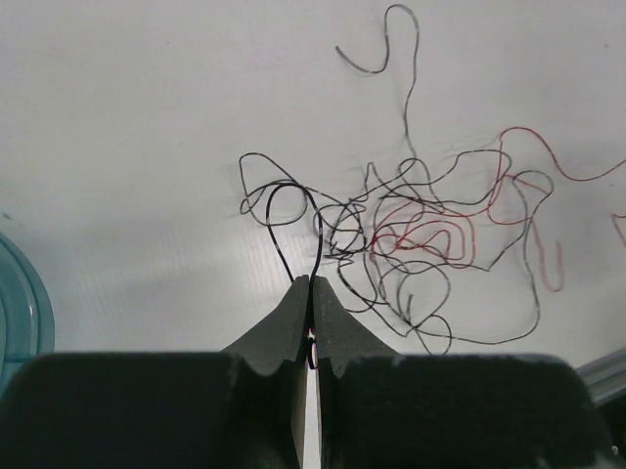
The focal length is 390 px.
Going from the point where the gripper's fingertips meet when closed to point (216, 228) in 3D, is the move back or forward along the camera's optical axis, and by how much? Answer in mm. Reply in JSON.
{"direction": "forward", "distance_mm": 167}

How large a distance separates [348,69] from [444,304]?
9.42 inches

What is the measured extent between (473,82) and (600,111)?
17.1cm

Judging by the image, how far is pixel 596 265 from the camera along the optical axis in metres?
0.409

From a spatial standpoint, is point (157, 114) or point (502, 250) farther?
point (502, 250)

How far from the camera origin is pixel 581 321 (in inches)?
15.77

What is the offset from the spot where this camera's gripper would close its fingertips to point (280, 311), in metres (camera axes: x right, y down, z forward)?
(-0.005, 0.002, -0.045)

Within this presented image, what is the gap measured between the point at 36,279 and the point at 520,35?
0.500m

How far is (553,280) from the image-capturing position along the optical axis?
0.393 m

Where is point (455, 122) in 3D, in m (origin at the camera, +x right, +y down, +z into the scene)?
(0.152, -0.120, 0.377)

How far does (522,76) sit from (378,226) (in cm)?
24.2

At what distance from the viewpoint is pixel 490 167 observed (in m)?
0.382

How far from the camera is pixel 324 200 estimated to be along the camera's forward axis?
13.35 inches

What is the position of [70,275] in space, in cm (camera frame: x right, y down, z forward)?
(-17.6, 2.4, 29.1)

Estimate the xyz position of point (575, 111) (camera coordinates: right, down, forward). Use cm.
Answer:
(30.7, -14.7, 41.5)

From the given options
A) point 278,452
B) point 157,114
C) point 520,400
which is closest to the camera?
point 520,400

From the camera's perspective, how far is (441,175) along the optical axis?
0.368m

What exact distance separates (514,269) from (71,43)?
1.457ft

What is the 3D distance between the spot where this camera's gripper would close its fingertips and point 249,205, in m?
0.187

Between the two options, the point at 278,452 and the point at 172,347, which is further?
the point at 172,347

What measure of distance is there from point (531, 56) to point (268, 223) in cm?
34.9

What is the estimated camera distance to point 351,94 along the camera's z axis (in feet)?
1.157

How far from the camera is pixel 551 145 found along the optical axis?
15.84 inches

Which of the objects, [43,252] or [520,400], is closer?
[520,400]

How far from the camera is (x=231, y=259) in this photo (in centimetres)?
31.8

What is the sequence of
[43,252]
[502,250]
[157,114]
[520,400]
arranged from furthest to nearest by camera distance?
[502,250], [157,114], [43,252], [520,400]

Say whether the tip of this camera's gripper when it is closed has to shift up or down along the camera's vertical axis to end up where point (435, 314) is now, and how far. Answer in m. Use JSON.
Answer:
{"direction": "down", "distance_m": 0.050}
